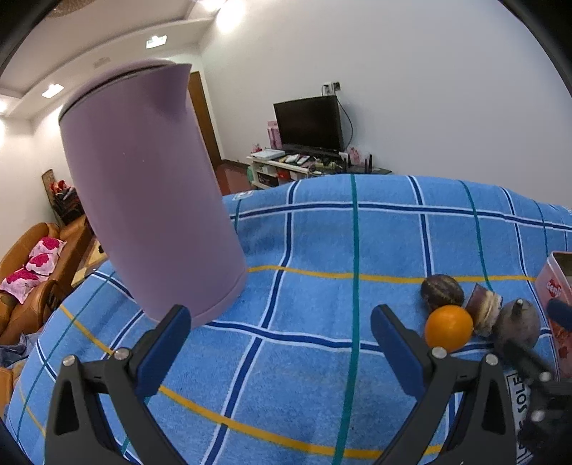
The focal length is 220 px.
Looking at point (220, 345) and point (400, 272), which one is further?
point (400, 272)

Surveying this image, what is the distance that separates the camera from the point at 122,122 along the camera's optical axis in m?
0.098

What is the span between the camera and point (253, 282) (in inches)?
9.02

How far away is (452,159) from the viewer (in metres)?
0.909

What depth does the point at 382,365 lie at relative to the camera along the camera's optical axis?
0.420 feet

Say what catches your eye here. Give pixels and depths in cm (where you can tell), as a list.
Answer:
- stem (518,307)
- orange (449,333): 10.9 cm
- cut dark fruit (483,309)
- dark brown fruit (442,292): 13.7 cm
- tall lilac kettle (150,186): 13.0 cm
- cloth (322,358): 14.4 cm

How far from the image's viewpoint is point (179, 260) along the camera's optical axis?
163 mm

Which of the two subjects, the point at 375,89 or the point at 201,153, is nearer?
the point at 201,153

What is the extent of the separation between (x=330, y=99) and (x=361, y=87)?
0.254m

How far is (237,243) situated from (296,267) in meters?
0.069

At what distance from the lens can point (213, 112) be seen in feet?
11.465

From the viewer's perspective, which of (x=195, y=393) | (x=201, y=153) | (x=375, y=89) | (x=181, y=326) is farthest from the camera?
(x=375, y=89)

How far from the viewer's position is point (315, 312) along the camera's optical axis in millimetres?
180

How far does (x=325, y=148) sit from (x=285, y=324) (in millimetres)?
1685

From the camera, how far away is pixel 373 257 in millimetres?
208

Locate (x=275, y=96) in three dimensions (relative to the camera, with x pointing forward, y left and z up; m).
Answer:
(1.937, 0.049, 1.577)

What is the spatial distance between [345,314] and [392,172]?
148.4 cm

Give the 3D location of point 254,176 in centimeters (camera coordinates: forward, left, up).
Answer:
(242.3, 29.6, 78.8)
